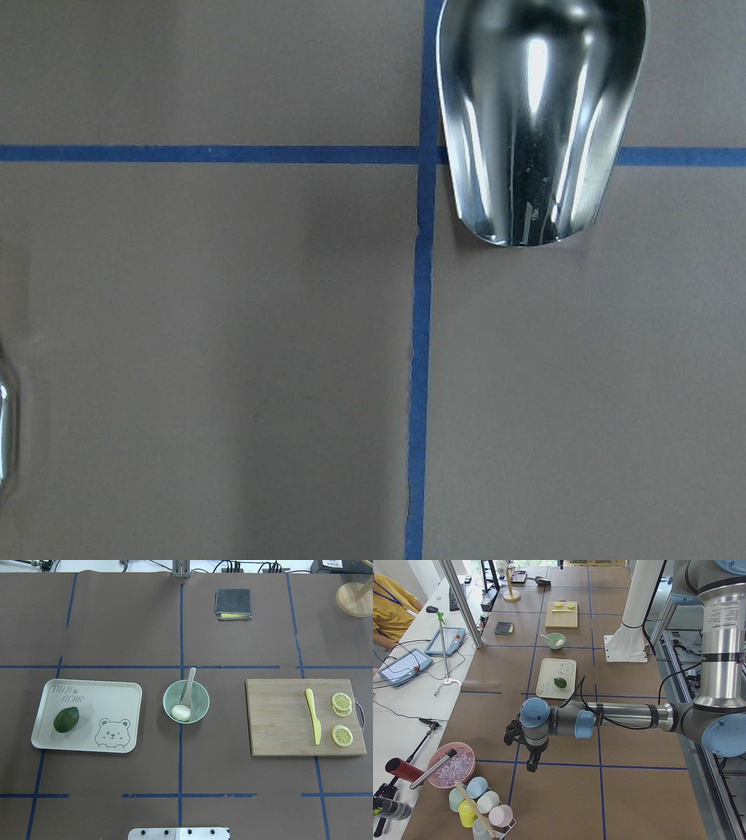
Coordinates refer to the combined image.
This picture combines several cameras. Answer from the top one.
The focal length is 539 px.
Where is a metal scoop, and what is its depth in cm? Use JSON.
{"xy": [538, 112], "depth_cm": 26.9}
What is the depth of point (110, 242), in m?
0.322
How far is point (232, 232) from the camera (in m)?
0.314
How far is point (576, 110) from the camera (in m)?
0.266
